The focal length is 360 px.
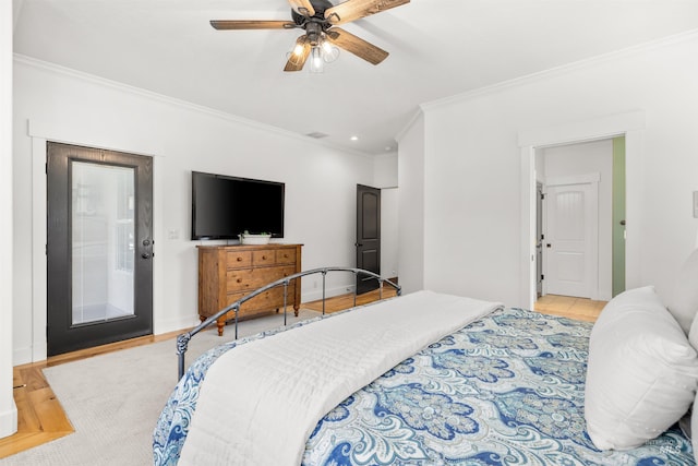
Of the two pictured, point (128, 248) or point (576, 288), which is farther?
point (576, 288)

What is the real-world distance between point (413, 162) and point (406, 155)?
1.18 ft

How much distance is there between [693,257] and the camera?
1.34 m

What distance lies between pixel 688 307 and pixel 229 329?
395cm

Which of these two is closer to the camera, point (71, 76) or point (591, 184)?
point (71, 76)

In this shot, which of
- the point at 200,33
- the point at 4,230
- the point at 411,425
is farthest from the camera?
the point at 200,33

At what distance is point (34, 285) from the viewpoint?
10.4 ft

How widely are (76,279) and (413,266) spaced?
12.1ft

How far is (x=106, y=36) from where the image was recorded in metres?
2.69

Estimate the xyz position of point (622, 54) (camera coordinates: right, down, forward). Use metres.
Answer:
(2.26, -1.48, 2.95)

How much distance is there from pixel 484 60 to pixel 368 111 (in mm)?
1558

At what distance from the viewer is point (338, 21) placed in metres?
2.12

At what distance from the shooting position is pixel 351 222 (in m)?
6.34

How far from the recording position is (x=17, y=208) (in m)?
3.05

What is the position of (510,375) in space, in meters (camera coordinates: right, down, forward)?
(0.59, 0.52, 1.29)

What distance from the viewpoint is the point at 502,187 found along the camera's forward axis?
3.65 m

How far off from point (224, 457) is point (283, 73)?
3.10 m

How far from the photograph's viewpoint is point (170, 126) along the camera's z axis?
4000 millimetres

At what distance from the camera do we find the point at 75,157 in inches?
133

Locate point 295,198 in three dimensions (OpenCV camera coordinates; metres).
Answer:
(-0.81, -0.52, 5.36)

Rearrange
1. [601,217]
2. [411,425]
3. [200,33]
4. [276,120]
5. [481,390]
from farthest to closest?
[601,217], [276,120], [200,33], [481,390], [411,425]

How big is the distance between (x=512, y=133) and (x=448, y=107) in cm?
78

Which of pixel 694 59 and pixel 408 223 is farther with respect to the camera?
pixel 408 223
